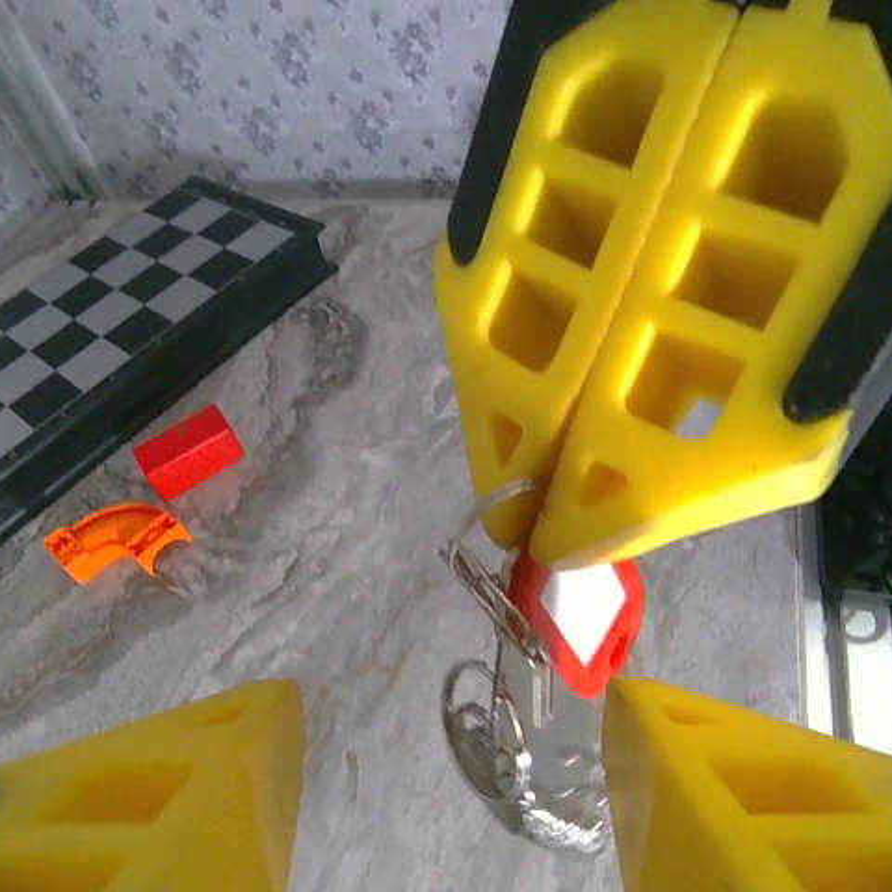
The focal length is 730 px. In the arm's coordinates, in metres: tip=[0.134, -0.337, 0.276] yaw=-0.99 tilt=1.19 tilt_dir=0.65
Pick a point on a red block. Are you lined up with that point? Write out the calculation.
Red block: at (190, 450)
Spot straight below the gripper: below the picture
Offset right in the picture ≈ -0.201 m
Offset up in the picture ≈ 0.267 m
Picture right, in the arm's axes = (cos(yaw), sin(yaw)) = (cos(-0.99), sin(-0.99)) = (0.549, -0.836)
Picture up, in the arm's axes = (-sin(yaw), cos(yaw)) = (0.836, 0.549)
Move = offset right · picture right + offset up · picture up = -0.201 · (0.549, -0.836) + 0.267 · (0.836, 0.549) = (0.113, 0.315) m
Goal = tip + move = (0.134, -0.337) + (0.113, 0.315) = (0.247, -0.022) m
Distance to move = √(0.113² + 0.315²) = 0.335 m
Lined up (within 0.02 m)? 0.335 ≥ 0.02, so no
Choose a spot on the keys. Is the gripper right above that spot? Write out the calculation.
Keys: at (577, 629)
Spot straight below the gripper: below the picture
Offset right in the picture ≈ 0.017 m
Offset up in the picture ≈ 0.017 m
Picture right, in the arm's axes = (cos(yaw), sin(yaw)) = (cos(-0.99), sin(-0.99)) = (0.549, -0.836)
Picture up, in the arm's axes = (-sin(yaw), cos(yaw)) = (0.836, 0.549)
Move = offset right · picture right + offset up · picture up = 0.017 · (0.549, -0.836) + 0.017 · (0.836, 0.549) = (0.024, -0.005) m
Goal = tip + move = (0.134, -0.337) + (0.024, -0.005) = (0.158, -0.342) m
Distance to move = √(0.024² + (-0.005)²) = 0.025 m
Lined up (within 0.02 m)? 0.025 ≥ 0.02, so no
